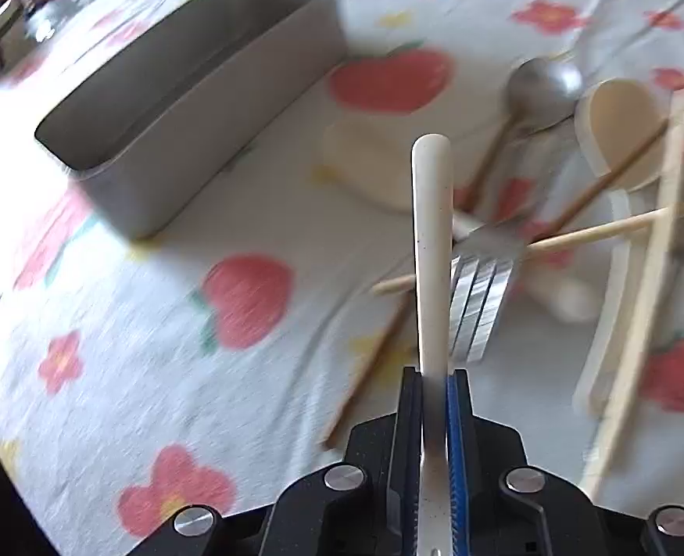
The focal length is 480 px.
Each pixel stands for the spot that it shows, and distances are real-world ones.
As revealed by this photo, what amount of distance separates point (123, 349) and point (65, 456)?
0.062 meters

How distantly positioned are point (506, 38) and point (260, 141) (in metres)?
0.179

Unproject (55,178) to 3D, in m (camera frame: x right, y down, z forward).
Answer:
(-0.224, -0.072, 0.318)

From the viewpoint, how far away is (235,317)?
212 mm

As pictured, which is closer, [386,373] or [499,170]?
[386,373]

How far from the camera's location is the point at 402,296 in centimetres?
19.9

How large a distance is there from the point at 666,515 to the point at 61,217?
34.7 centimetres

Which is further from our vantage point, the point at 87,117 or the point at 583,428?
the point at 87,117

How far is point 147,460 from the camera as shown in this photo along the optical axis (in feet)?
0.605

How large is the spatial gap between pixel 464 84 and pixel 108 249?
0.231 meters

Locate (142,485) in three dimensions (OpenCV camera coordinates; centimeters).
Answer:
(-8.8, 8.6, 17.9)

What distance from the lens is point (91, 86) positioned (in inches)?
11.14

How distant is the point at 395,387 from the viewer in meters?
0.179

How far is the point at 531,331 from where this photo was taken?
0.176 meters

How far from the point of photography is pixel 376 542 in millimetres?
70

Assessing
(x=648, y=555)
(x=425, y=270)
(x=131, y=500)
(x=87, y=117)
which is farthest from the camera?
(x=87, y=117)

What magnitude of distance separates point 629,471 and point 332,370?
0.119m

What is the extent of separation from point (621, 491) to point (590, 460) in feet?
0.056

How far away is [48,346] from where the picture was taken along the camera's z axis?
0.231 meters

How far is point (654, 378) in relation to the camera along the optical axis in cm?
15.2

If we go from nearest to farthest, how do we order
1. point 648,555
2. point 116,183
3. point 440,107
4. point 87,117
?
1. point 648,555
2. point 116,183
3. point 440,107
4. point 87,117

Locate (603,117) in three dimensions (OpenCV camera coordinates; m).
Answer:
(0.124, -0.079, 0.199)

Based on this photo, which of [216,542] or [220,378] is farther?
[220,378]
